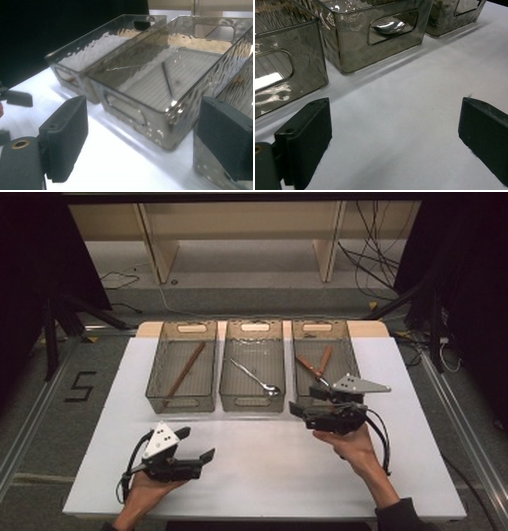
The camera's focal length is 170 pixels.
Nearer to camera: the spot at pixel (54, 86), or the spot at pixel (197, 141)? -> The spot at pixel (197, 141) is closer.
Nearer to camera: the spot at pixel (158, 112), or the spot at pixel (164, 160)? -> The spot at pixel (158, 112) is closer.
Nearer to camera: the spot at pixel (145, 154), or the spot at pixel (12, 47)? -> The spot at pixel (145, 154) is closer.
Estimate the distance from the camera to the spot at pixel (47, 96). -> Looks like 401 millimeters.
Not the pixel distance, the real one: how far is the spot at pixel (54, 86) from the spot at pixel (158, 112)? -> Straight line: 323 millimeters.
